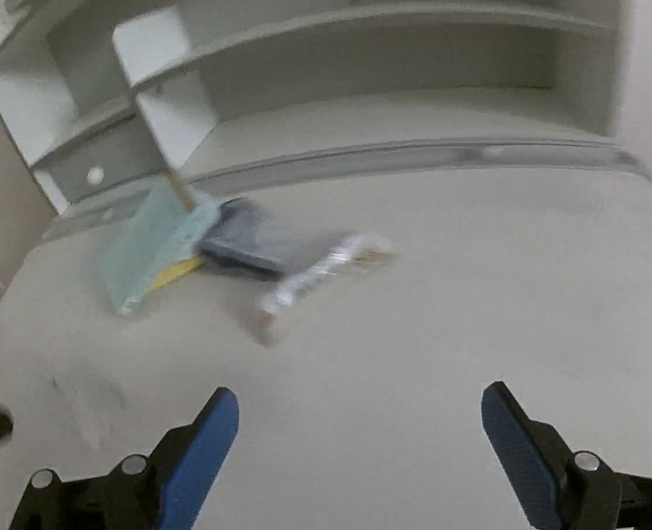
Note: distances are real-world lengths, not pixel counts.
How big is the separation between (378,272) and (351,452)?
112mm

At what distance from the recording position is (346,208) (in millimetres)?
277

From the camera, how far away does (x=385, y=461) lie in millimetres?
144

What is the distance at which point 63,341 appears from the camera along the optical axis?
0.851 feet

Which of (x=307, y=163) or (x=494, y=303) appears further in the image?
(x=307, y=163)

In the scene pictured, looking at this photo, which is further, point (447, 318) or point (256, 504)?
point (447, 318)

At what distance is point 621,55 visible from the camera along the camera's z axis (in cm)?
21.0

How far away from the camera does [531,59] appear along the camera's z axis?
364mm

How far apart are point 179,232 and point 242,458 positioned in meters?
0.152

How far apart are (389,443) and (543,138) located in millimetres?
324

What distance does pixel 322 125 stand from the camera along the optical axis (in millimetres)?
400

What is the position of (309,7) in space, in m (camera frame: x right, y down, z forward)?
(-0.029, -0.327, 0.368)

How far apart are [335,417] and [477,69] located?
0.453 meters

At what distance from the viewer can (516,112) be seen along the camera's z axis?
34.6 centimetres

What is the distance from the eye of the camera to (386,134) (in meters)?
0.351

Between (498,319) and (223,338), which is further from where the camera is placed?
(223,338)

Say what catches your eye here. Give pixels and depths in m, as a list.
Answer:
- silvery wrapper (319, 272): 0.232 m
- box (150, 243): 0.243 m
- yellow scrap (179, 273): 0.268 m
- dark-blue wrapper (249, 246): 0.237 m

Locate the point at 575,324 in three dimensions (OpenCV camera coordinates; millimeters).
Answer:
(139, 31, 164)
